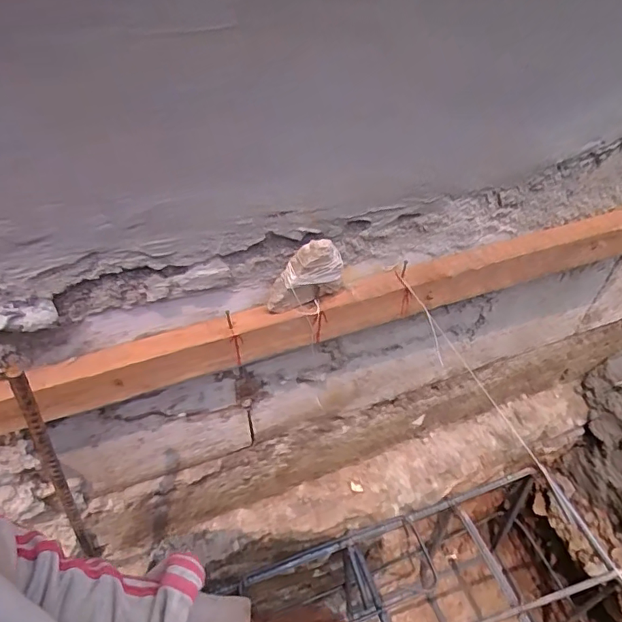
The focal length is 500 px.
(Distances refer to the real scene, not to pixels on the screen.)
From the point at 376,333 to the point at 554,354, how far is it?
467 mm

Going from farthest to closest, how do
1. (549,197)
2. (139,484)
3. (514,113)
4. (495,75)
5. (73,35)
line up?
(139,484) > (549,197) > (514,113) > (495,75) > (73,35)

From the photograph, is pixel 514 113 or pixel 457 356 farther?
pixel 457 356

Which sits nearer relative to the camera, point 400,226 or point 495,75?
point 495,75

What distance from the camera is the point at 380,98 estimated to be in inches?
17.52

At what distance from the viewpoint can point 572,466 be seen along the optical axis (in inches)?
45.86

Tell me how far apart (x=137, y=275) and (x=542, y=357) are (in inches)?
30.88

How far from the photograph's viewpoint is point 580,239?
25.88 inches

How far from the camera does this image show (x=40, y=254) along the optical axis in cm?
41.7

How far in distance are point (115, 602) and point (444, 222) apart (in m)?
0.494

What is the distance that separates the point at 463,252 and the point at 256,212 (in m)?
0.283

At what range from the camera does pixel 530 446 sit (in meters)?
1.072

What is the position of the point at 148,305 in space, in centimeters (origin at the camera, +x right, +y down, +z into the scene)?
(-16.5, -0.6, 50.7)

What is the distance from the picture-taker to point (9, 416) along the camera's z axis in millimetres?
501

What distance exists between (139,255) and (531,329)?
676mm

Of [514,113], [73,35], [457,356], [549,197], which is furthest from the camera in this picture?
[457,356]

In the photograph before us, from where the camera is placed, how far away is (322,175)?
1.572ft

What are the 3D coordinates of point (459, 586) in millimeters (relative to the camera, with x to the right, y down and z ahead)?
(401, 749, 1370)

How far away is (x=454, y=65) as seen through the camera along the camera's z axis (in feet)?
1.456

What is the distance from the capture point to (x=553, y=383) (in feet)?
3.493

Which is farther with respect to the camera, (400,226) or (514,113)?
(400,226)

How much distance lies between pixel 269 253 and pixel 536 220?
360mm

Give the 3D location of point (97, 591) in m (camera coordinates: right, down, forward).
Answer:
(-0.166, 0.218, 0.379)
